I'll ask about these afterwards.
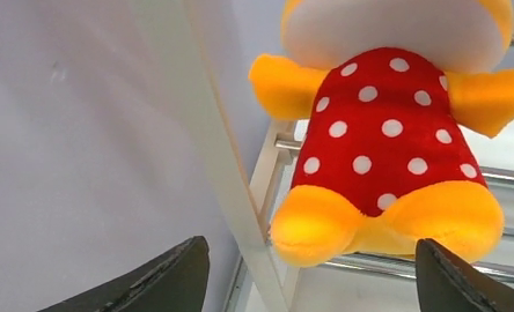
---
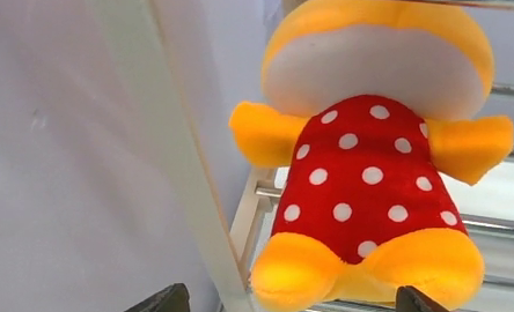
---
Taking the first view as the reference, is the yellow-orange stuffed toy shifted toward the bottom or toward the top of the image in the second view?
Toward the bottom.
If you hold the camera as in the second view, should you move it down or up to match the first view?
Down.
